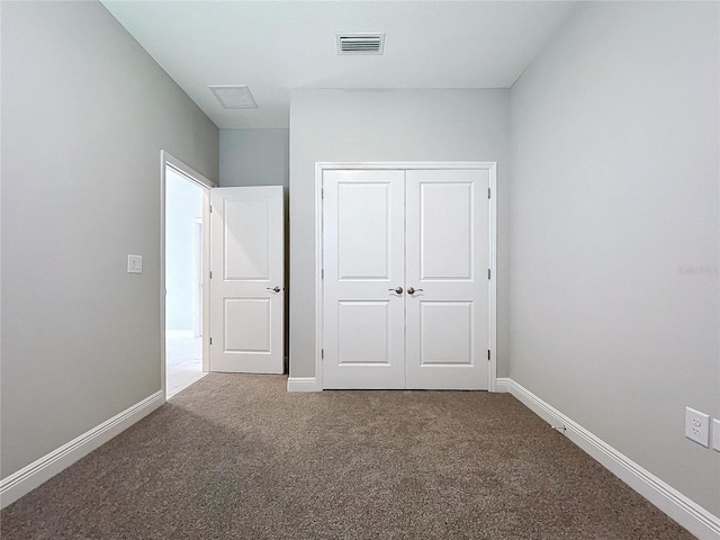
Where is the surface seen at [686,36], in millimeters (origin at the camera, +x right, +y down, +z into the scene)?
(1340, -957, 1511)

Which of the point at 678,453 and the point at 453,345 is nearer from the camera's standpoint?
the point at 678,453

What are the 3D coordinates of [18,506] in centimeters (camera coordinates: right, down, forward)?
(-150, 104, 162)

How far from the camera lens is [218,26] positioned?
244cm

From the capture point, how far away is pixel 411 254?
3.29 metres

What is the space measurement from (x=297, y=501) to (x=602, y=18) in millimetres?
2947

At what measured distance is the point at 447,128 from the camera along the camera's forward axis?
3.28 metres

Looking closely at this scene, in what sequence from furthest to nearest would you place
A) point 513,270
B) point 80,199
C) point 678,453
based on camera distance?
point 513,270 > point 80,199 > point 678,453

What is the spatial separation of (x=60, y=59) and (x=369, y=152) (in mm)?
2140

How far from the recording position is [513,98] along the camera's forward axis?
10.5 ft

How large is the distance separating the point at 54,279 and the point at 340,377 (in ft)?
7.18

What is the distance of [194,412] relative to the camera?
280 centimetres

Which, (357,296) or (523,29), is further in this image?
(357,296)

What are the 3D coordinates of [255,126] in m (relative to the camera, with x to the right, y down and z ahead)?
(-1.19, -1.64, 4.22)

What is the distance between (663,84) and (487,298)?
1986 millimetres

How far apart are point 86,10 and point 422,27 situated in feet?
6.65

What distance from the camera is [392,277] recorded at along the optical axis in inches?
130

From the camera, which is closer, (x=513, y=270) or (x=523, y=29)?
(x=523, y=29)

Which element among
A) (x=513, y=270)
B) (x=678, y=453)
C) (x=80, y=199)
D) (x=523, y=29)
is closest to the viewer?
(x=678, y=453)

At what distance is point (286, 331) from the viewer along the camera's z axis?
13.6ft

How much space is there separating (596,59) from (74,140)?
9.75 feet

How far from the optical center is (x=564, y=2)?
2229 mm

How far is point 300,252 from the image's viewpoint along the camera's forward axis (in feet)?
10.8
